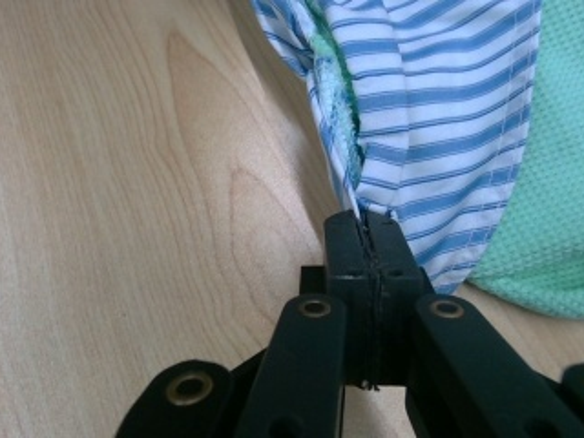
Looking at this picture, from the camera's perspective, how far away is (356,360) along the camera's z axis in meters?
0.076

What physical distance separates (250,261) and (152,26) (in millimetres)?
92

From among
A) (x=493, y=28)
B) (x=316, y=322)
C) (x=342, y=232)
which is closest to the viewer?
(x=316, y=322)

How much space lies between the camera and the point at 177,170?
0.421ft

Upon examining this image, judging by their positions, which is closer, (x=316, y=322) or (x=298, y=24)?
(x=316, y=322)

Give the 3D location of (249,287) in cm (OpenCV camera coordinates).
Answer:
(-1.2, 2.0, 11.9)

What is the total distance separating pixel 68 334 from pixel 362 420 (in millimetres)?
85

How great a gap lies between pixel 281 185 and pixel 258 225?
15 millimetres

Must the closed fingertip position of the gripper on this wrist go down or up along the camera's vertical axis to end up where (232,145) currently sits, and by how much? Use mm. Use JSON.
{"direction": "up", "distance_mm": 31}

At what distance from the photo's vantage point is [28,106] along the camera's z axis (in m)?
0.132

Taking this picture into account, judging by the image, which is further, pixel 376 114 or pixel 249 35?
pixel 249 35

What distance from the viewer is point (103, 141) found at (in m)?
0.130

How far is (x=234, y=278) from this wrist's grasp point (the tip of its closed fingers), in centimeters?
3.7

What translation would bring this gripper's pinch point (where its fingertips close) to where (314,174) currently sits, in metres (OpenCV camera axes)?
(-0.010, -0.021, 0.018)

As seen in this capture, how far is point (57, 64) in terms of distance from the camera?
13.7cm

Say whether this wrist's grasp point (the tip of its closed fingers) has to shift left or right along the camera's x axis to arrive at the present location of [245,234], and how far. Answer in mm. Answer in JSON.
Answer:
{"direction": "left", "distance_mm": 32}

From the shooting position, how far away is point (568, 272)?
0.116 metres

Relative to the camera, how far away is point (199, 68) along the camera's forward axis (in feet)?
0.457

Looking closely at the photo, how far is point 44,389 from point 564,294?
0.487 ft

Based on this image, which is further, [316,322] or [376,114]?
[376,114]

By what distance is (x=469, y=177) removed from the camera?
0.099 meters

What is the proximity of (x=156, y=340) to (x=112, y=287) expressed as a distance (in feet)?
0.065

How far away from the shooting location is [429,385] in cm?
6.3

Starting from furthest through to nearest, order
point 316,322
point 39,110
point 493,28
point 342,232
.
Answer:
point 39,110 → point 493,28 → point 342,232 → point 316,322

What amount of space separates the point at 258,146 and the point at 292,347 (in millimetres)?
84

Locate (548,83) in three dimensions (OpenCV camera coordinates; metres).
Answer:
(0.088, -0.047, 0.129)

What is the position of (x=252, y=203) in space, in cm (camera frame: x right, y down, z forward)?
(-1.2, -0.5, 12.6)
